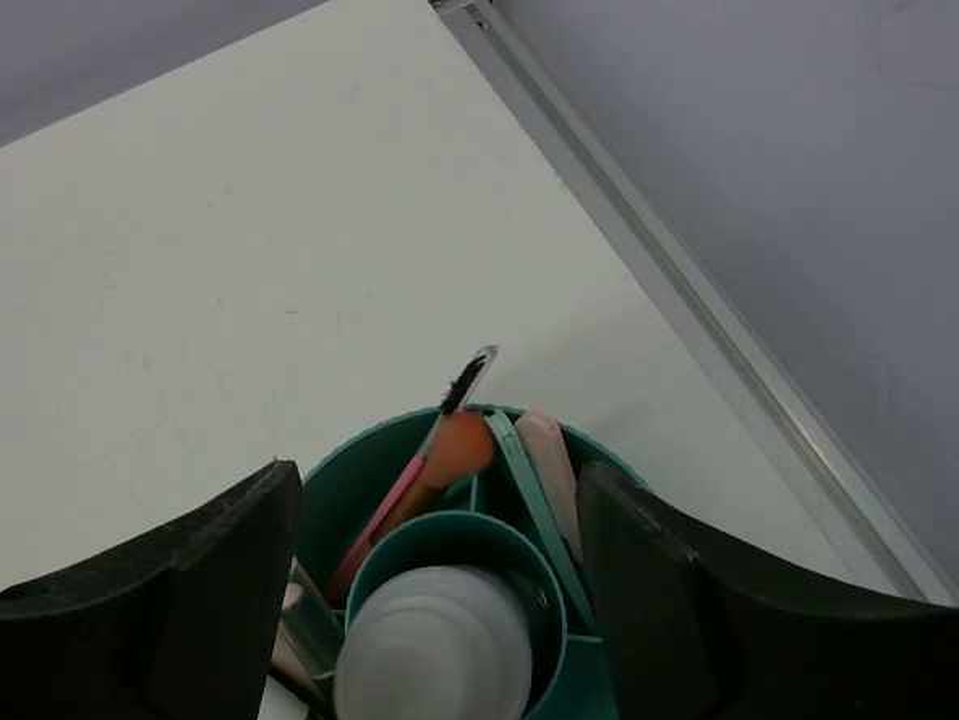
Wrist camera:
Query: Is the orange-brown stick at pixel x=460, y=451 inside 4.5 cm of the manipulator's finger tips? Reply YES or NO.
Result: NO
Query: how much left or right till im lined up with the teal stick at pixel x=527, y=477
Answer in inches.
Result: 1.2 in to the right
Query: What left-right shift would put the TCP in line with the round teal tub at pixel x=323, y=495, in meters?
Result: 0.041 m to the left
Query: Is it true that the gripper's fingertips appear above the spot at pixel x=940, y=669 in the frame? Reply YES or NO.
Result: YES
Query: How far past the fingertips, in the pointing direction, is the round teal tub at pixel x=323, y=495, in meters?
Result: ~0.040 m
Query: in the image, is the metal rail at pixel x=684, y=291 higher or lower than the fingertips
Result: higher
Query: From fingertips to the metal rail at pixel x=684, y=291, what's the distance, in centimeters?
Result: ~26.3 cm
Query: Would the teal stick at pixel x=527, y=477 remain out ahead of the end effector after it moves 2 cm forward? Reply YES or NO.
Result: YES
